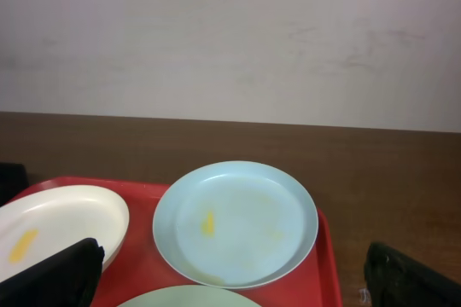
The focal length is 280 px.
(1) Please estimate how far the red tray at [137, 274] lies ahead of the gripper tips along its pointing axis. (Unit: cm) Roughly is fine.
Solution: 13 cm
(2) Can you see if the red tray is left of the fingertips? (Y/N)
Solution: Y
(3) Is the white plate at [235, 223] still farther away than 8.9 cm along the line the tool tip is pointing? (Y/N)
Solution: Y
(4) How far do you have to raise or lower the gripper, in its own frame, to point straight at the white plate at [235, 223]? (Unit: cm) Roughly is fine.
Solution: 14 cm down
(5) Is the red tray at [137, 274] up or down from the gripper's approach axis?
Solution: down
